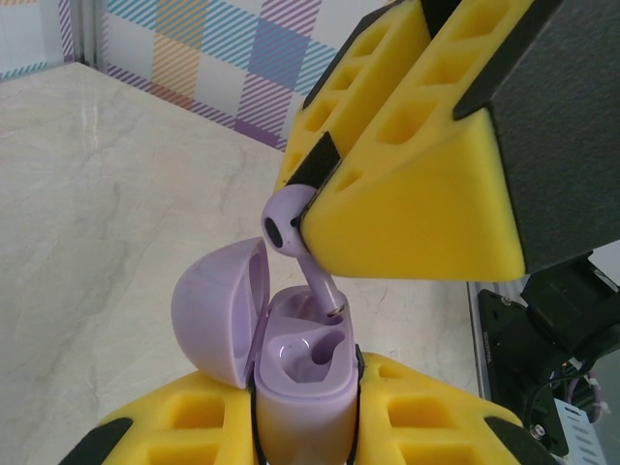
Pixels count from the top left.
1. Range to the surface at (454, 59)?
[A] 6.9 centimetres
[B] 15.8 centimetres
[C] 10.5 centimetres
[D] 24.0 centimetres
[A]
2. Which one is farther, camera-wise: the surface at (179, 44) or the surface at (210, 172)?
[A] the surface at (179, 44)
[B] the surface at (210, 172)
[A]
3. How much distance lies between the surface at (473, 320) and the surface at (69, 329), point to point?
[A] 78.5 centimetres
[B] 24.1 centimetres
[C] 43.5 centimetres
[C]
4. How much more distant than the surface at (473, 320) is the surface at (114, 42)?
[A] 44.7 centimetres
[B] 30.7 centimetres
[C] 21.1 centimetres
[C]
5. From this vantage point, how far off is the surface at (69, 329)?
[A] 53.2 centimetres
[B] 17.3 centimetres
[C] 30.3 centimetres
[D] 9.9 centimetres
[C]
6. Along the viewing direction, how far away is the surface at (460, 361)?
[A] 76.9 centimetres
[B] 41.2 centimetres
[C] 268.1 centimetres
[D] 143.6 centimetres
[B]
